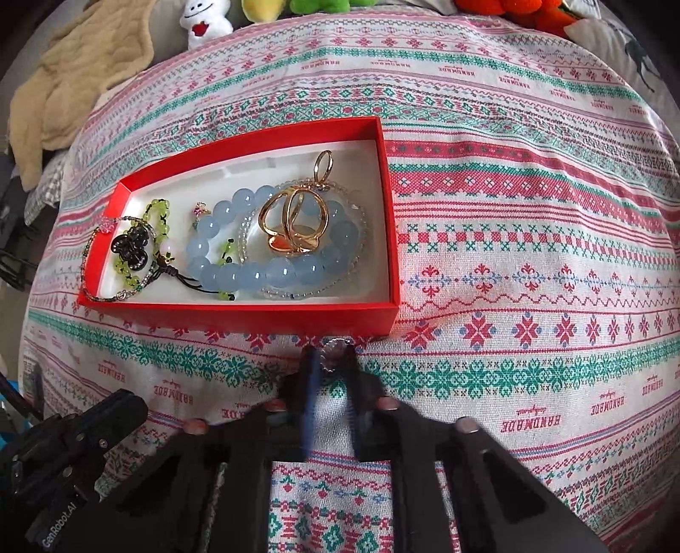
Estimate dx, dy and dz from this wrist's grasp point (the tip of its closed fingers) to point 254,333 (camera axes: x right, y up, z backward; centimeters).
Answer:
(-4.3, 1.2, -0.6)

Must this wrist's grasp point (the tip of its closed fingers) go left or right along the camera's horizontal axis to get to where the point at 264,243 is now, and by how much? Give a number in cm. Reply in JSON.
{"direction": "left", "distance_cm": 3.1}

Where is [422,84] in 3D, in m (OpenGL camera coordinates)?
(0.088, 0.198, -0.186)

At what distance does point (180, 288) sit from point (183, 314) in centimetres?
1.9

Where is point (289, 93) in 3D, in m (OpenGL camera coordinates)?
(-0.039, 0.177, -0.189)

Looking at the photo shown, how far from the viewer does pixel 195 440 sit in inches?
2.43

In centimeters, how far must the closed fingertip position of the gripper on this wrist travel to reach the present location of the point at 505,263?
11.3

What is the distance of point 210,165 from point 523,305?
20.0 cm

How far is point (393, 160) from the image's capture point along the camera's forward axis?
16.4 centimetres

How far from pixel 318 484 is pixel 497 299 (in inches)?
5.47

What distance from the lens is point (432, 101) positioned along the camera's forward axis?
0.584 ft

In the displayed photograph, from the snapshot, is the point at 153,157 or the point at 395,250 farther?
the point at 153,157

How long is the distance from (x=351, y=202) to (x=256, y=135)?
6.7 cm

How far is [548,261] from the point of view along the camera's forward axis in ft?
0.396

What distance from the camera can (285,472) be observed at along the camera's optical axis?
0.116 m

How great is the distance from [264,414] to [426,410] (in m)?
0.077

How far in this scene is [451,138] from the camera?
0.159 metres

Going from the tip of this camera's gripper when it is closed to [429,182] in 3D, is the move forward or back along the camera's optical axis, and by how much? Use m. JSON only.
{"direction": "forward", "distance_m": 0.028}

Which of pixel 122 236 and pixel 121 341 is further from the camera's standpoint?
pixel 121 341

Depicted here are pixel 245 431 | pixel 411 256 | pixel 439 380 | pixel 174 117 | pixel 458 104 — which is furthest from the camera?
pixel 174 117

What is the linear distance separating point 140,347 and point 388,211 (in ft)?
0.616

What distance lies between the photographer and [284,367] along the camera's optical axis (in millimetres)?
128

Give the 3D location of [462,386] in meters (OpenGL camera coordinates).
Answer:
(0.063, -0.048, -0.109)

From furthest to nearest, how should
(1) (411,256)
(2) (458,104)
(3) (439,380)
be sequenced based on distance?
(2) (458,104)
(1) (411,256)
(3) (439,380)

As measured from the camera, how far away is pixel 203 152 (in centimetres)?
12.9

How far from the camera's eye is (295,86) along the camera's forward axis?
0.196m
